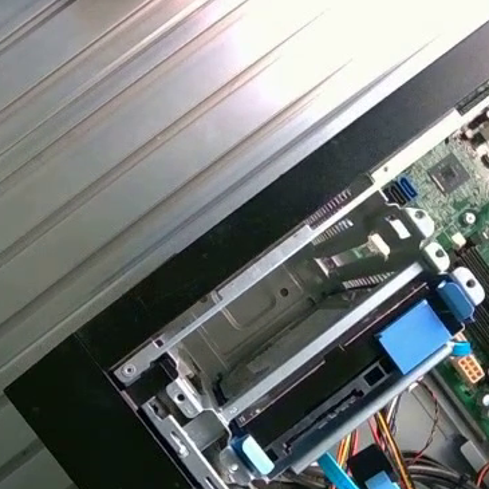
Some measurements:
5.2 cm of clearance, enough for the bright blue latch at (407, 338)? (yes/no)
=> Yes
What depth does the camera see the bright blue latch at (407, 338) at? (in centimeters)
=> About 22.0 cm
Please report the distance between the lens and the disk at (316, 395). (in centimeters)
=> About 22.3 cm
